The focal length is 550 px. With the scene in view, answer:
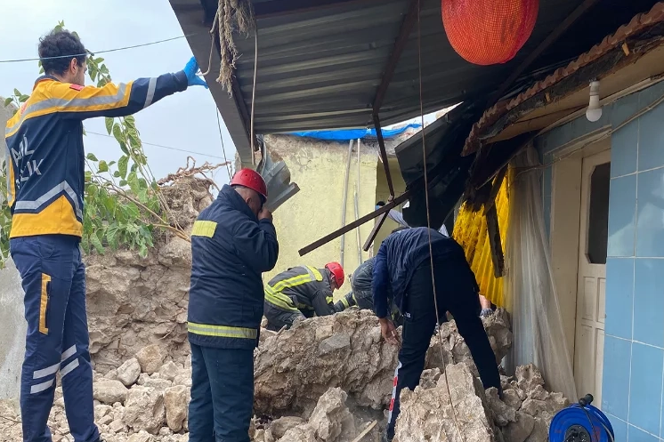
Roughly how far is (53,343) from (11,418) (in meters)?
1.71

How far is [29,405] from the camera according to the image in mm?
2732

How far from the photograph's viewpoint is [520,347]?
4.39m

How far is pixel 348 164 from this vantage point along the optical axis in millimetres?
8384

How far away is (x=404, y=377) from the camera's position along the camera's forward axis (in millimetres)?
3577

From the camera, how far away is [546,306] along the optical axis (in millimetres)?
3939

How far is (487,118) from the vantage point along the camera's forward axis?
3.32 m

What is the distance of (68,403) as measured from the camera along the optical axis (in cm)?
293

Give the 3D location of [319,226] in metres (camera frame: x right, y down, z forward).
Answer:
(-0.20, 0.08, 8.31)

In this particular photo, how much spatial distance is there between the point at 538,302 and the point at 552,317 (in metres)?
0.17

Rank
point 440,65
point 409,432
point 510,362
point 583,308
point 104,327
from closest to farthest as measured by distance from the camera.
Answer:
point 409,432 → point 440,65 → point 583,308 → point 510,362 → point 104,327

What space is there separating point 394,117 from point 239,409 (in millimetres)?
2492

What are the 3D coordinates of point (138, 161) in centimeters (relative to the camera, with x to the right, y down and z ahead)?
(-184, -57, 518)

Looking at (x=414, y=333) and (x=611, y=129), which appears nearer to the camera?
(x=611, y=129)

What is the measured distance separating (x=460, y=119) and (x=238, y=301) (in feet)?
7.07

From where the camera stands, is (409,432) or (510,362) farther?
(510,362)

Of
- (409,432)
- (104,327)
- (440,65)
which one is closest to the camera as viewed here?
(409,432)

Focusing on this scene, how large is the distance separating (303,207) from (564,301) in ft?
16.0

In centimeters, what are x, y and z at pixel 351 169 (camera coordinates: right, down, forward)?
(30, -80, 841)

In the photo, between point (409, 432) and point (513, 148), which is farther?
point (513, 148)

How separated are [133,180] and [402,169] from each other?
2.56 metres

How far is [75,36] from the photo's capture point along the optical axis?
316cm

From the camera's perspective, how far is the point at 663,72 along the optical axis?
2.53 metres
